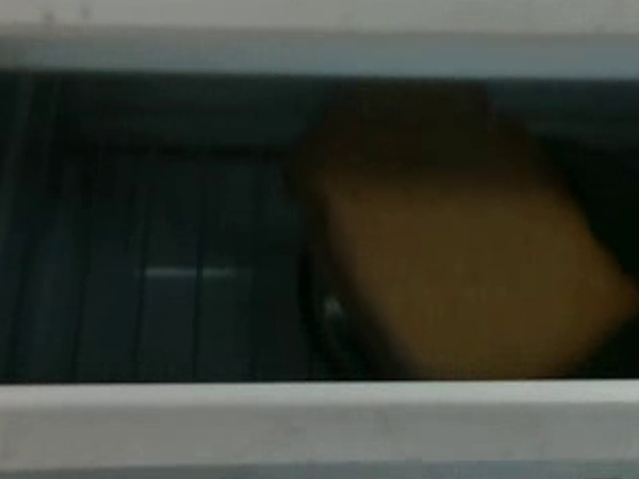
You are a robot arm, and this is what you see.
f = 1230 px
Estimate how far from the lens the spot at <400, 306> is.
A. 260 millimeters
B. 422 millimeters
B
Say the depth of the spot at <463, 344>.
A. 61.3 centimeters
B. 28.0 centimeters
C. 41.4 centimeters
C
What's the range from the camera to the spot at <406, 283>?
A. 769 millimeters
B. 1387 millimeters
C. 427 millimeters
C
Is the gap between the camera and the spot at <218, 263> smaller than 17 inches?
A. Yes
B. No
B
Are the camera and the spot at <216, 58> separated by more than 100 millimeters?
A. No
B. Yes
B
